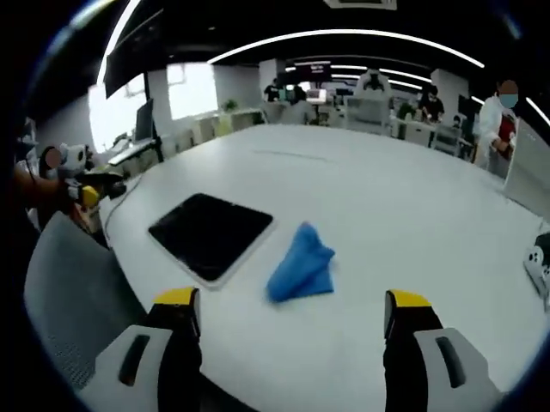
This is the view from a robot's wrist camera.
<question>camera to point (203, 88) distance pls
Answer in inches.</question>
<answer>Point (203, 88) sits about 163.7 inches away.</answer>
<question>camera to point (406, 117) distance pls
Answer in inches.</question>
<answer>Point (406, 117) sits about 89.3 inches away.</answer>
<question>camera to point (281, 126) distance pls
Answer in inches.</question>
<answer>Point (281, 126) sits about 46.1 inches away.</answer>
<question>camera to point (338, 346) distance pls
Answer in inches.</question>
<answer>Point (338, 346) sits about 5.5 inches away.</answer>
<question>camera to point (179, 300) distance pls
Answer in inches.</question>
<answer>Point (179, 300) sits about 3.1 inches away.</answer>
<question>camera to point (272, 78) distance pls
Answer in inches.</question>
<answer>Point (272, 78) sits about 211.1 inches away.</answer>
